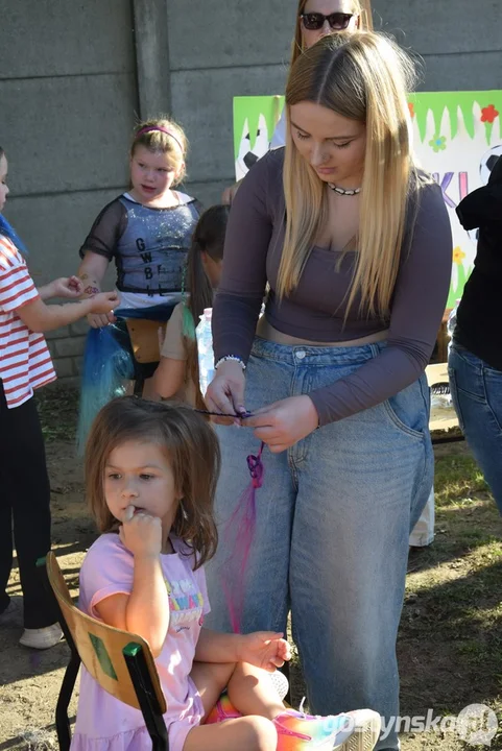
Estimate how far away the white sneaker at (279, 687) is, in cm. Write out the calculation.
Edges: (271, 672), (285, 699)
True span parallel to the image plane ≈ 6.2 cm
Apparent span = √((285 − 271)² + (699 − 672)²) = 30 px
Focal length ≈ 1000 px
Distance from the camera = focal length × true span ÷ apparent span = 1000 × 6.2 ÷ 30 = 206.7 cm
